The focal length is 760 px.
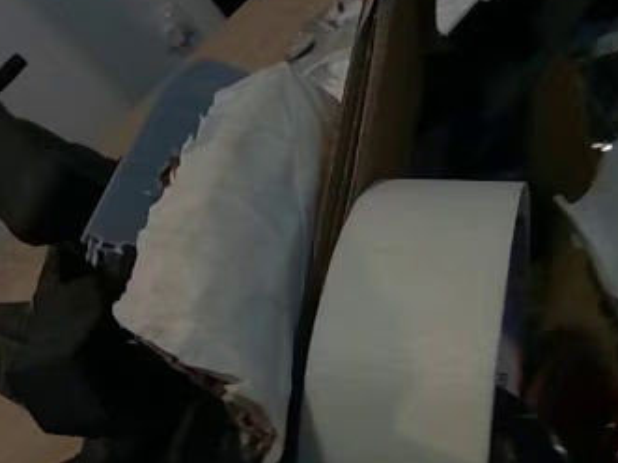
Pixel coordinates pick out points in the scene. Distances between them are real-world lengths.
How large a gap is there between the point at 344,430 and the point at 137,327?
0.082 ft

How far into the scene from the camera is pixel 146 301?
83 millimetres

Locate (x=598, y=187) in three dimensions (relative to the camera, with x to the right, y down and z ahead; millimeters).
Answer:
(45, -7, 122)

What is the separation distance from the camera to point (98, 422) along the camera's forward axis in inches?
5.85

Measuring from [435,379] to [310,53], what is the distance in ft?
1.32

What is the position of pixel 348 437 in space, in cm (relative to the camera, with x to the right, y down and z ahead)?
(0.4, 2.1, 7.8)

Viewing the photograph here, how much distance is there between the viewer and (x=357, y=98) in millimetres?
111

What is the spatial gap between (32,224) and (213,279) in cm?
11.4

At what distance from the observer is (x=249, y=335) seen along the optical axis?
0.08 m

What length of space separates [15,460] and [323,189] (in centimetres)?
32.0

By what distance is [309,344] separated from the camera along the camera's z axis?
0.294 ft

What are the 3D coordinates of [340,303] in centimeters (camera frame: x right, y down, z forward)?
(0.4, 0.8, 8.6)

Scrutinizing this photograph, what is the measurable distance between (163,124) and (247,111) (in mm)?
50

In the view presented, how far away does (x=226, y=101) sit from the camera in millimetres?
112

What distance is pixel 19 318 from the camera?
0.18 meters

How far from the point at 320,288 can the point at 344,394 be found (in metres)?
0.02

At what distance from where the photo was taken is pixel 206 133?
10.6cm

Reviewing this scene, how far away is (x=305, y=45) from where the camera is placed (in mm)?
469
